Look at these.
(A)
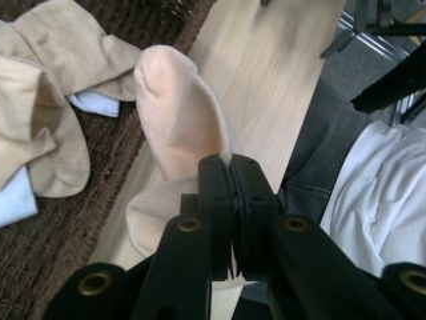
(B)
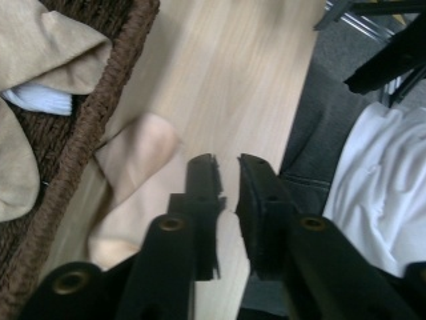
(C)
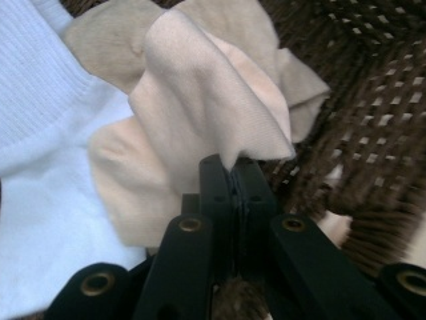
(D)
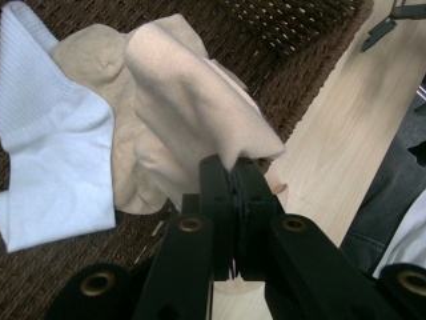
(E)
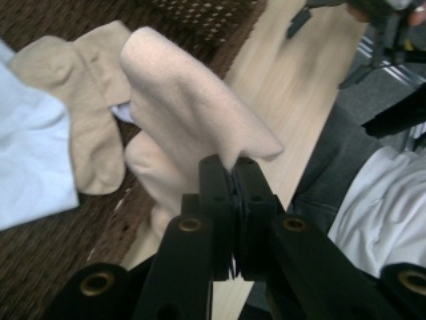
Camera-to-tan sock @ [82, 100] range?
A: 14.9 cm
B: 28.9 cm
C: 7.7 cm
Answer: B: 28.9 cm
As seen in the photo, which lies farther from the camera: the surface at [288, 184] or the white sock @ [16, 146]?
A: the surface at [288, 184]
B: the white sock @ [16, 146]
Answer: A: the surface at [288, 184]
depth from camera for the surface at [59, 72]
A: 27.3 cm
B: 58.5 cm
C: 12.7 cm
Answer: A: 27.3 cm
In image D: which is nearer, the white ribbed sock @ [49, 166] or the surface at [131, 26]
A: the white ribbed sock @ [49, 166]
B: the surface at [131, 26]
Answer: A: the white ribbed sock @ [49, 166]
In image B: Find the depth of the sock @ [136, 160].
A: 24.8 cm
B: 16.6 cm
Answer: A: 24.8 cm
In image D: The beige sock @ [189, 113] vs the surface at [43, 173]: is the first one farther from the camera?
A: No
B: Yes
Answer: A: No
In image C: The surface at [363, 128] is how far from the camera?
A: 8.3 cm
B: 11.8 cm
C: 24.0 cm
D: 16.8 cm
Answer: D: 16.8 cm
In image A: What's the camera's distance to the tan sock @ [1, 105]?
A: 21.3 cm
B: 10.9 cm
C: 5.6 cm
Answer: A: 21.3 cm
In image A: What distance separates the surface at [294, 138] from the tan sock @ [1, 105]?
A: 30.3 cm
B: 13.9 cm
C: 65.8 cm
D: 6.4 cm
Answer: A: 30.3 cm
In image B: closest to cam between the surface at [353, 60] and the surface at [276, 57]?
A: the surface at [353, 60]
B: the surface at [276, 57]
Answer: B: the surface at [276, 57]
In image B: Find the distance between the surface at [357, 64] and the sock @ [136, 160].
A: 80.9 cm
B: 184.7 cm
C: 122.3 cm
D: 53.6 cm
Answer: C: 122.3 cm
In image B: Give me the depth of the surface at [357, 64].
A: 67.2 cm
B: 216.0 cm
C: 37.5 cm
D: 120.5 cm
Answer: D: 120.5 cm
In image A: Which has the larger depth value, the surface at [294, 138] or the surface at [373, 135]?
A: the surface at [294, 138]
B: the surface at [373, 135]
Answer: B: the surface at [373, 135]
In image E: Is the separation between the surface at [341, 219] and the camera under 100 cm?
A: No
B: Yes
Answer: B: Yes
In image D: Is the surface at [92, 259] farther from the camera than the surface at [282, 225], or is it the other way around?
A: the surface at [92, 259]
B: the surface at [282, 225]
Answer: A: the surface at [92, 259]
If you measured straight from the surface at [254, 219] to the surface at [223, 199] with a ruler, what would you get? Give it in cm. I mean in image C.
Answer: 1.1 cm
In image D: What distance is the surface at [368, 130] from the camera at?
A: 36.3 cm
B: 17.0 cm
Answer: A: 36.3 cm
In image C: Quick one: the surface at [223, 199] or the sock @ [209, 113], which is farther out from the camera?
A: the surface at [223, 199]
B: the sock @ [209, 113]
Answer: B: the sock @ [209, 113]
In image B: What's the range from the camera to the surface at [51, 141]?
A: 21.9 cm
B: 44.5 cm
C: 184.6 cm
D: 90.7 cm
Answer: A: 21.9 cm
